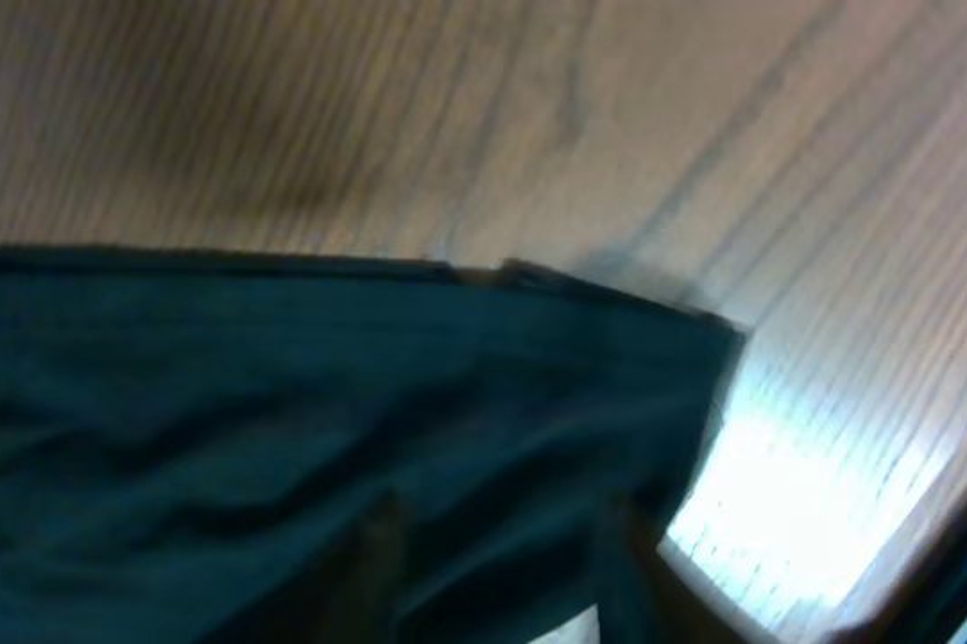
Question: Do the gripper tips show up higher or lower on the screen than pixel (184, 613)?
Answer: higher

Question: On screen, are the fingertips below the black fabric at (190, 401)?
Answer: yes

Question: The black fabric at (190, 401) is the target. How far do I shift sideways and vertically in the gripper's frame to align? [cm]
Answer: 9.5 centimetres to the left, 2.6 centimetres down

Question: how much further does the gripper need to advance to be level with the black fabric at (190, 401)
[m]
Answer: 0.079 metres

